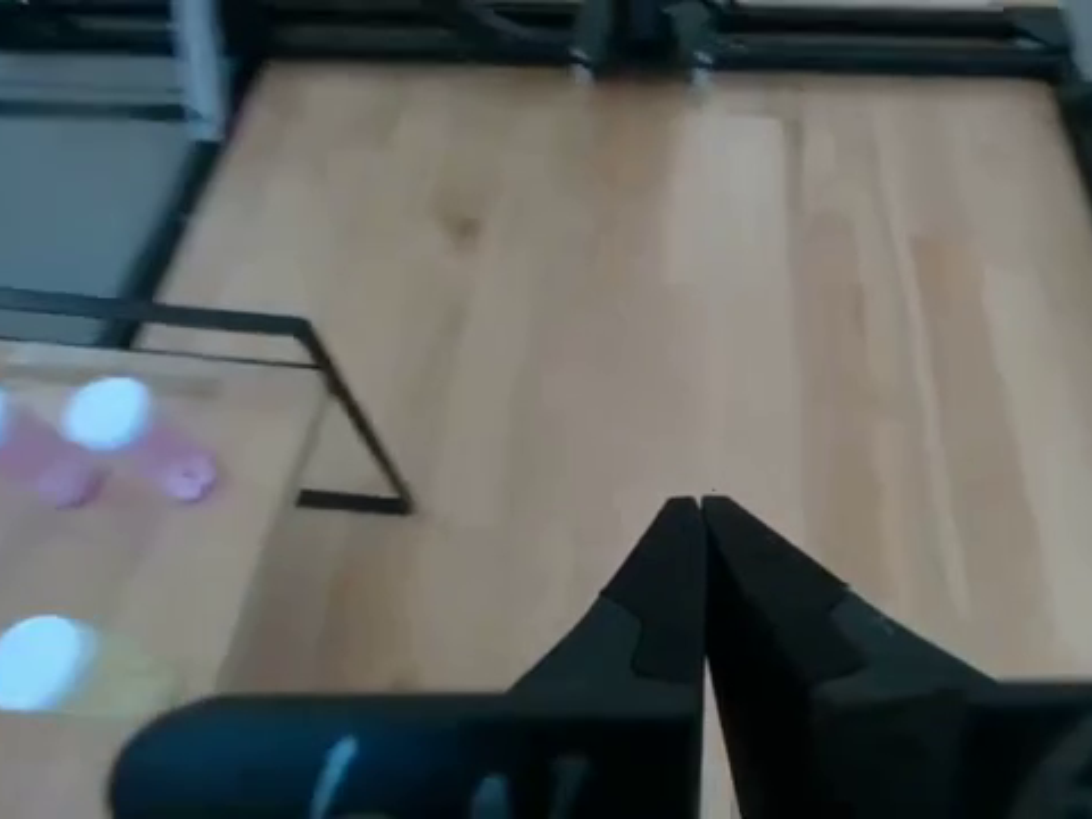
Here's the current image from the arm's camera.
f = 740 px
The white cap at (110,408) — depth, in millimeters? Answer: 262
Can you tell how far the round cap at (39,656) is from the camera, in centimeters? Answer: 22.0
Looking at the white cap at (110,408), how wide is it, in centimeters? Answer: 3.0
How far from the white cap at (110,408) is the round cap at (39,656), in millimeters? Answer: 86
